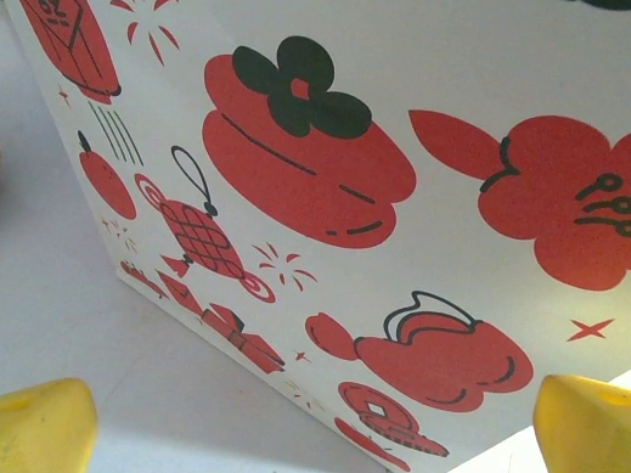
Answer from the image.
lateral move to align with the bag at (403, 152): Right by 0.02 m.
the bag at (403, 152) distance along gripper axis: 0.03 m.
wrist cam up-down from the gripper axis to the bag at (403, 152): Up by 0.04 m.
